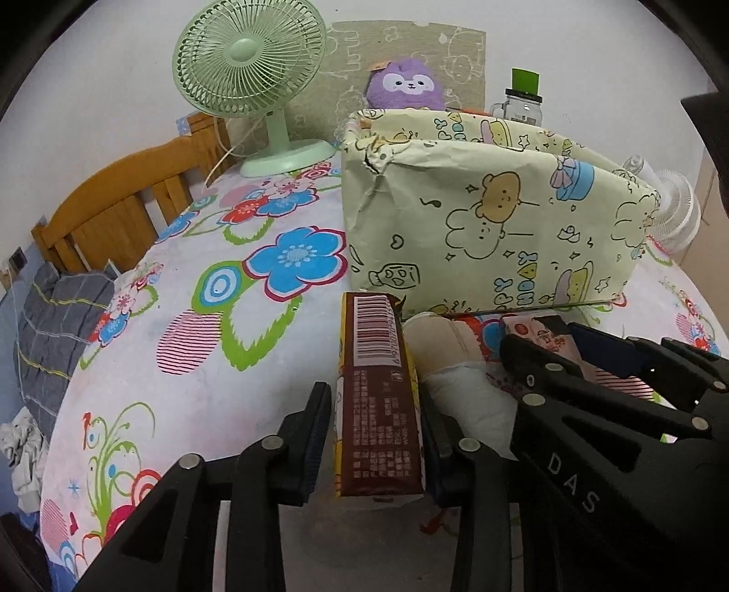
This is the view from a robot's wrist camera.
Q: distance from camera to pixel (x=154, y=312)?
a: 63.1cm b: 18.4cm c: 34.1cm
A: b
Q: How far is pixel (x=514, y=354) from me, looking through this camera?
a: 12.1cm b: 5.5cm c: 8.2cm
A: a
Q: Tell me the distance between pixel (x=227, y=179) and pixel (x=268, y=354).
a: 83.5cm b: 21.0cm c: 10.5cm d: 41.8cm
A: d
Q: From where this photo was taken, how far away is pixel (x=340, y=289)?
a: 46.0cm b: 11.5cm c: 29.0cm d: 18.2cm
A: d
Q: Pixel (x=227, y=179) or pixel (x=268, y=354): which one is farther away from the camera?
a: pixel (x=227, y=179) b: pixel (x=268, y=354)
A: a
Q: How far does the camera sit from pixel (x=554, y=211)?
a: 5.6cm b: 10.2cm
A: b
Q: How far off is pixel (x=139, y=404) from whoever took this picture?
a: 18.3cm b: 12.8cm
A: b
